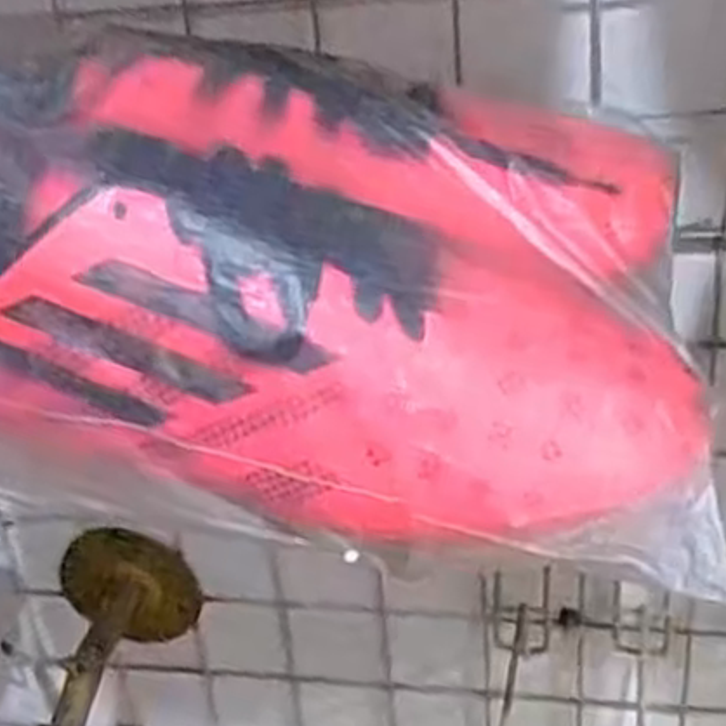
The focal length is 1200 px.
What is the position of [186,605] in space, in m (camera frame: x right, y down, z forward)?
(-0.091, 0.126, 0.615)

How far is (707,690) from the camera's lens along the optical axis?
1.950 ft

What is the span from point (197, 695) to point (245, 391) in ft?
1.28

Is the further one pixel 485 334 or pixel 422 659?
pixel 422 659

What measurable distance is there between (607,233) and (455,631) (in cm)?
30.1

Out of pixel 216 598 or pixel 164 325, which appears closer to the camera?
pixel 164 325

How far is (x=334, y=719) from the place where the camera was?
0.65m

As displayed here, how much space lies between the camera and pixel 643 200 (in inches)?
14.54

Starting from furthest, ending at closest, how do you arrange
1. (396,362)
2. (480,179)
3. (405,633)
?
(405,633)
(480,179)
(396,362)

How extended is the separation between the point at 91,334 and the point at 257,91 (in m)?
0.09

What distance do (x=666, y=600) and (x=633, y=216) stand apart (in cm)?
25.7

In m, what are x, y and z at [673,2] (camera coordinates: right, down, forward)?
(0.106, -0.123, 0.420)

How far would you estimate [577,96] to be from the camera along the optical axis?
43.9 cm

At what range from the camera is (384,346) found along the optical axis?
306 mm

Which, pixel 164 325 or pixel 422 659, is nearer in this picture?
pixel 164 325

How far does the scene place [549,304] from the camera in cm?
33.0

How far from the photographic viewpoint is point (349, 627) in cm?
61.4

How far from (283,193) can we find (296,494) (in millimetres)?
80

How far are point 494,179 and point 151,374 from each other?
118mm

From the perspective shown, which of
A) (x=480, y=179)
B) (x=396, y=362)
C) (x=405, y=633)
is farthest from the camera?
(x=405, y=633)

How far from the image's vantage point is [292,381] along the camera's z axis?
309 mm

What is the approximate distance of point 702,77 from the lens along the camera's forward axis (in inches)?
16.80

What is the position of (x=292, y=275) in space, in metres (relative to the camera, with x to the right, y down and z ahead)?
(-0.018, -0.022, 0.308)
